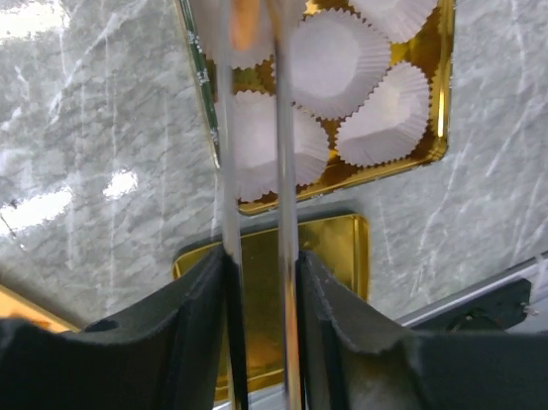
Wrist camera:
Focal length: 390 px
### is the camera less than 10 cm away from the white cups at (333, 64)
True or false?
False.

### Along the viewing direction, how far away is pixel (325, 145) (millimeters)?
That's 289 mm.

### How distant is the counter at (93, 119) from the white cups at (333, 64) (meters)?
approx 0.166 m

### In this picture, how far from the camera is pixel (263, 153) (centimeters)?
28.5 cm, roughly.

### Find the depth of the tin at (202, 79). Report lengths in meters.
Looks like 0.256 m.

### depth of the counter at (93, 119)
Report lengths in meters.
Around 0.259 m.

